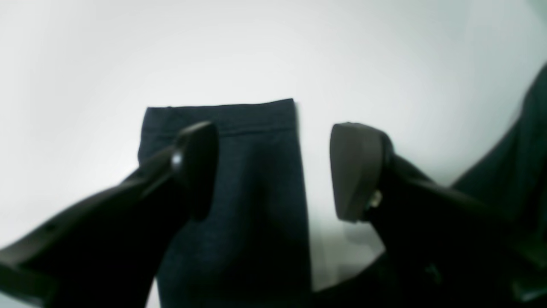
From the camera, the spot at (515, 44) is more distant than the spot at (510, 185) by 2.9 centimetres.
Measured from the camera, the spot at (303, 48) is 17.3 centimetres away.
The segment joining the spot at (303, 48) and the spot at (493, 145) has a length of 15.0 centimetres.
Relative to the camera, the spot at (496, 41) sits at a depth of 17.2 centimetres.
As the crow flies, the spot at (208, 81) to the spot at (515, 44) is 23.2 centimetres.
